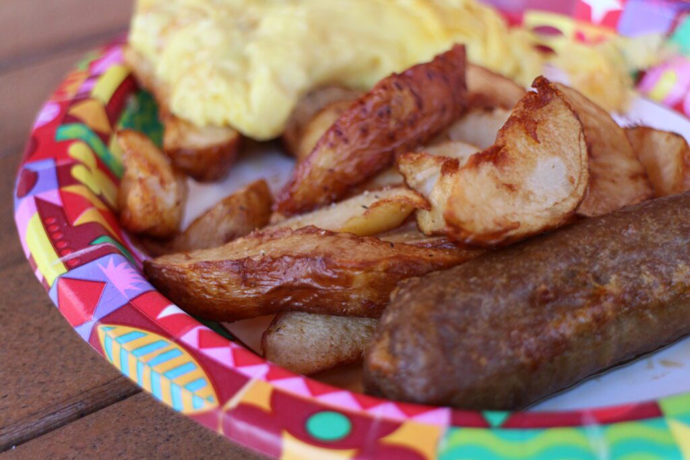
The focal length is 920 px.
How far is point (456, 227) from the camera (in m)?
0.181
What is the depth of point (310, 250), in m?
0.192
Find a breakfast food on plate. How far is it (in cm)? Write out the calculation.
Position in the image: (295, 274)
Edges: (151, 282), (480, 252)
Size in pixels = sqrt((480 - 151)**2 + (282 - 252)**2) = 330 px
Real size ~ 7.0 cm
Depth = focal length * real size / size in pixels = 920 * 7.0 / 330 = 19.5 cm
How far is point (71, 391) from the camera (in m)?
0.211
